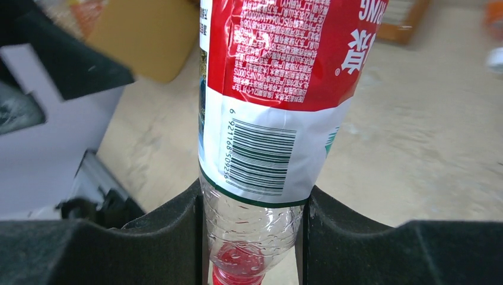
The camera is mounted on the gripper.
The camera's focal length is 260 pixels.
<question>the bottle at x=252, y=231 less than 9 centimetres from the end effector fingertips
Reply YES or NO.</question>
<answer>YES</answer>
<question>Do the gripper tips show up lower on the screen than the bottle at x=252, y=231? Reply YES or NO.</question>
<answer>NO</answer>
